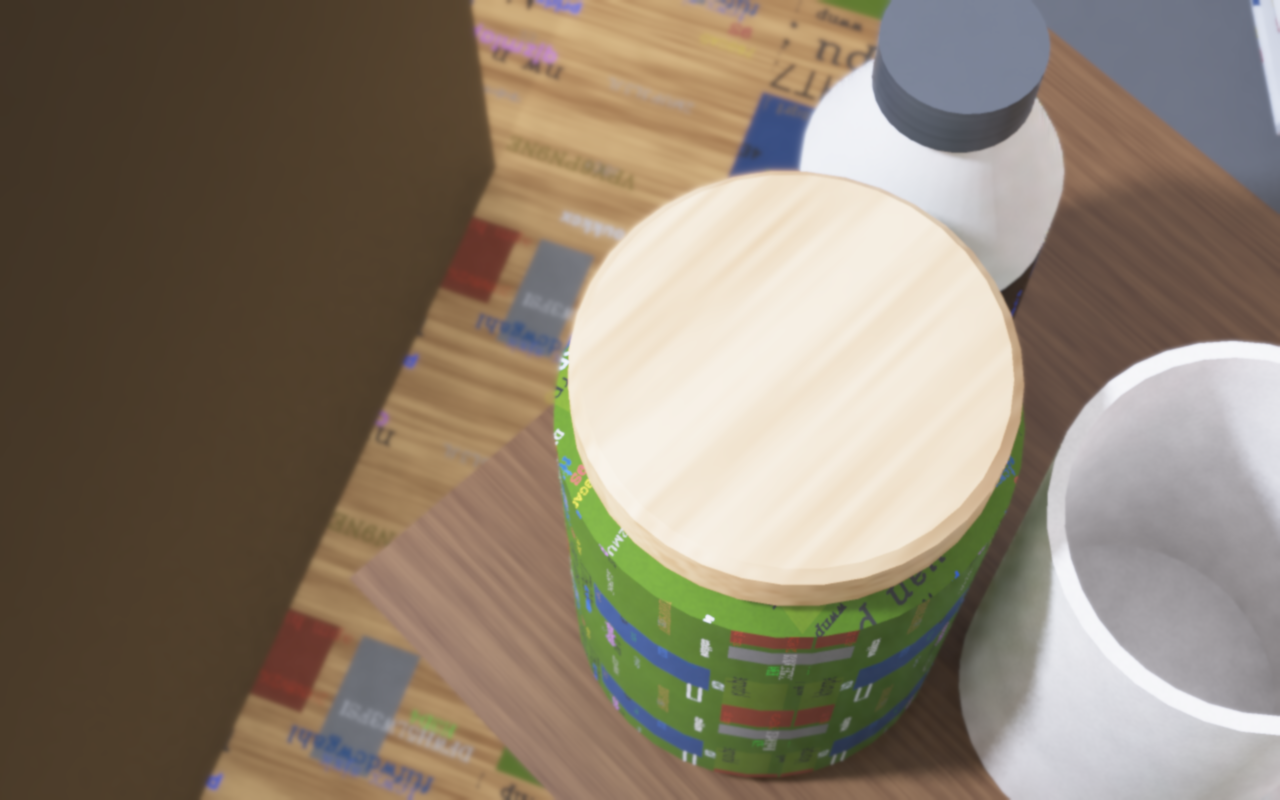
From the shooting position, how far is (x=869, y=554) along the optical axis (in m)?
0.304

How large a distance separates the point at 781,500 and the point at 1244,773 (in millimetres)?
106

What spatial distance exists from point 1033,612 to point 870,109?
9.7 centimetres

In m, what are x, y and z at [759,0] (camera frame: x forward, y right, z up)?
(1.488, 0.092, 0.309)

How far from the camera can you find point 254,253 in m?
1.019

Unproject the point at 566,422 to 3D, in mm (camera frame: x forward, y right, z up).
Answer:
(333, -13, -4)

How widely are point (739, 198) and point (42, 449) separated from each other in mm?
595

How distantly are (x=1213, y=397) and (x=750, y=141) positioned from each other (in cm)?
109.3

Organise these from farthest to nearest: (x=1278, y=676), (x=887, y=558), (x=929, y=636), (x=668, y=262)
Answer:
1. (x=1278, y=676)
2. (x=929, y=636)
3. (x=668, y=262)
4. (x=887, y=558)

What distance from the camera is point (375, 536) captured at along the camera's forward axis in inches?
51.73

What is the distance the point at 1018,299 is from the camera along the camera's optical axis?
397 mm

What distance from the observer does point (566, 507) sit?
34.7cm

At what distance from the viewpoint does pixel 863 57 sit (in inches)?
57.73

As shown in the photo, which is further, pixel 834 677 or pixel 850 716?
pixel 850 716

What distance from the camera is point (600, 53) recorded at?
4.821 feet

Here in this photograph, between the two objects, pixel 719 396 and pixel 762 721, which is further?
pixel 762 721

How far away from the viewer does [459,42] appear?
1242 mm
